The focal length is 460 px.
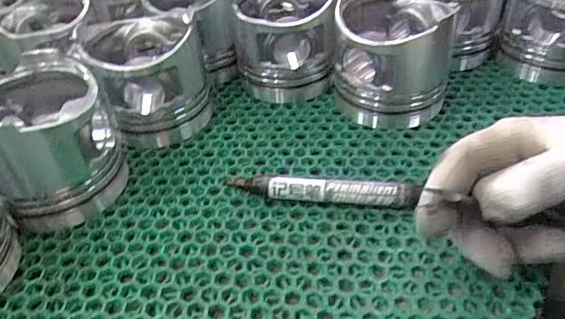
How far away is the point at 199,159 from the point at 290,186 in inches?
3.42

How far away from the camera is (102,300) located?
269 millimetres

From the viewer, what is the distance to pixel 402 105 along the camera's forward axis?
1.154 feet

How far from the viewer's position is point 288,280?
0.273 m

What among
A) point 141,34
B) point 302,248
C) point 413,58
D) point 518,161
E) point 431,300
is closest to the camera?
point 518,161

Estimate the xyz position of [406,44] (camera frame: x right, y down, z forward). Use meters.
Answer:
(0.085, -0.078, 0.315)

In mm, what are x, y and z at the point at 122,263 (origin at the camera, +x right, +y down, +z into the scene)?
(-100, 65, 288)

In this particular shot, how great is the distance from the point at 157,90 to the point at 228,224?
116 mm

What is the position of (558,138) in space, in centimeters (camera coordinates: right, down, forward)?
(14.0, -1.1, 23.8)

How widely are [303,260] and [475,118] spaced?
0.636ft

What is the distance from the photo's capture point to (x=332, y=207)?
30.9cm

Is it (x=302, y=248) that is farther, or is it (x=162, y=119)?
(x=162, y=119)

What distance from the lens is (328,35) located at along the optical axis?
1.206 ft

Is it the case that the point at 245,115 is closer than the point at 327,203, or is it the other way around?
the point at 327,203

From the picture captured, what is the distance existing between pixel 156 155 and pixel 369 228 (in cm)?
17.5

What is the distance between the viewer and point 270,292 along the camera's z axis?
0.874 ft

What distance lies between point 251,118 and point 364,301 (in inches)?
7.36

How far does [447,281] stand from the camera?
0.266 metres

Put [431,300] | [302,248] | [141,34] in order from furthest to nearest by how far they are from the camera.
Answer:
1. [141,34]
2. [302,248]
3. [431,300]

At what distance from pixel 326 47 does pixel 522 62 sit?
6.92 inches

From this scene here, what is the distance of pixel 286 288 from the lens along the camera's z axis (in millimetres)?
268

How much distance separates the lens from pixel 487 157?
23.6 centimetres

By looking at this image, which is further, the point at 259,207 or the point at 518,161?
the point at 259,207
